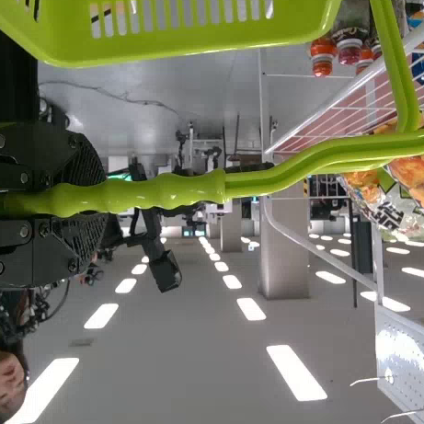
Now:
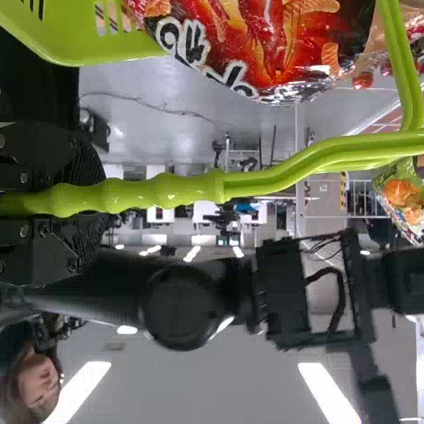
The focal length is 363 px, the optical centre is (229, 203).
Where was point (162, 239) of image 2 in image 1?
[127, 232]
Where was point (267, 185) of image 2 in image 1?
moved
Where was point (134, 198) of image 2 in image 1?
moved
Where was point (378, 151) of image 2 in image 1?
moved
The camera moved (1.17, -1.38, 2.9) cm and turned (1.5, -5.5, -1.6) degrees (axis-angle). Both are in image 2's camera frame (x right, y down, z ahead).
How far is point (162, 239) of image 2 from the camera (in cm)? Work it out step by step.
Match in image 1: (127, 232)
Lens distortion: small
Corrected for the turn = (127, 232) rotated by (-1.5, 5.5, 1.6) degrees = (163, 239)
Shift in x = 163 − 162 = 1 px, too small to triangulate
Estimated depth ≈ 777.0 cm
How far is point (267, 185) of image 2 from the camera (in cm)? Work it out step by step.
Match in image 1: it moved, so can't triangulate
Estimated depth ≈ 14.4 cm
